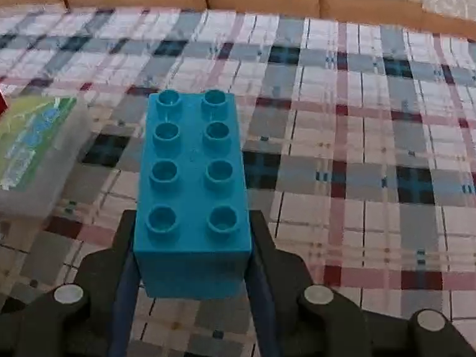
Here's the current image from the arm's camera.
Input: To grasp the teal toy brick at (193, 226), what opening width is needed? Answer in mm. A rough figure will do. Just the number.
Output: 31
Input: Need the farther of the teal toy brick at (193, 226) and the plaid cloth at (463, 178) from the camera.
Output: plaid cloth
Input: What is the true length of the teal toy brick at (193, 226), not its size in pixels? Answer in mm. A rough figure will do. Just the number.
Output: 69
